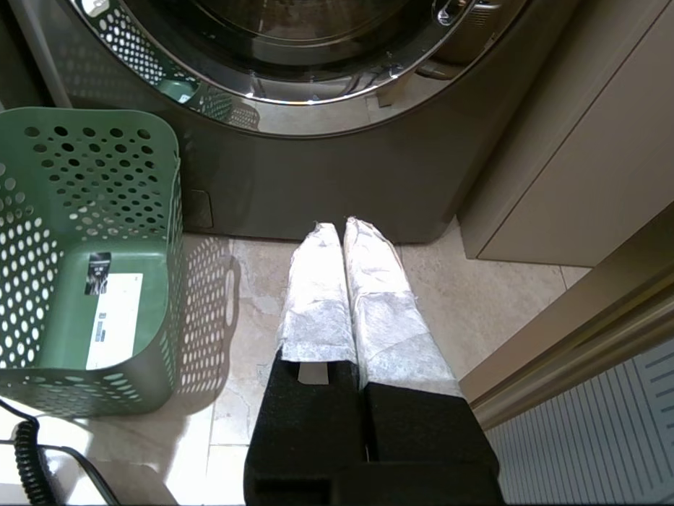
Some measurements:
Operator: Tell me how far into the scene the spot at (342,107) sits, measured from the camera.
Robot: 620 mm
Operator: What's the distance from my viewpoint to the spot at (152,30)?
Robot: 525 mm
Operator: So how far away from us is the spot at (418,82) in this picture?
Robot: 600 mm
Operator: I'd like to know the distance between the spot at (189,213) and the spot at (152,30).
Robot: 368 mm
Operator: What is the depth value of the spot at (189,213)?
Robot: 838 mm
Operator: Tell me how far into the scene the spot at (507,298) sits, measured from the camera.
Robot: 925 mm
